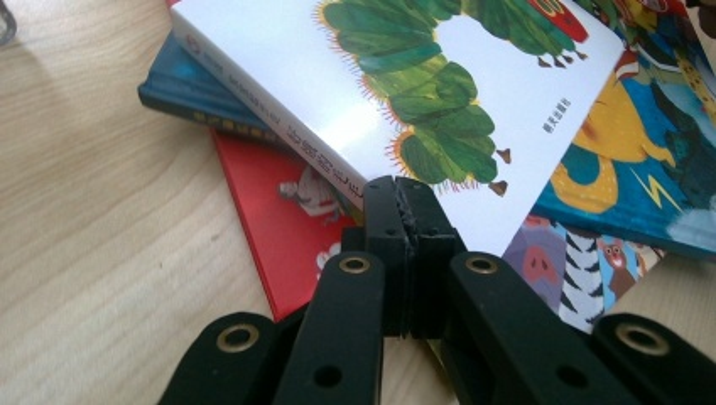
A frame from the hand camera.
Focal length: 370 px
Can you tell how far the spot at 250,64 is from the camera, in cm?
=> 11 centimetres
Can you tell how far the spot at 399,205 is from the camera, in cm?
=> 9 centimetres
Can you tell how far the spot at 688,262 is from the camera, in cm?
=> 19 centimetres
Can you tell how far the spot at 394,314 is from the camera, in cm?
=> 8 centimetres
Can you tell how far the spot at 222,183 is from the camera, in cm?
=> 14 centimetres
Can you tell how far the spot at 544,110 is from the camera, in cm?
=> 15 centimetres
